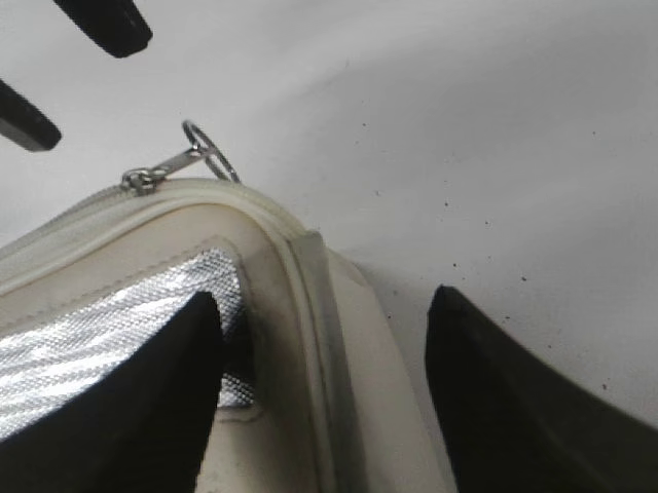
The horizontal offset in the image from the tool tip to the bag seen at 190,346 is 2.6cm to the left.
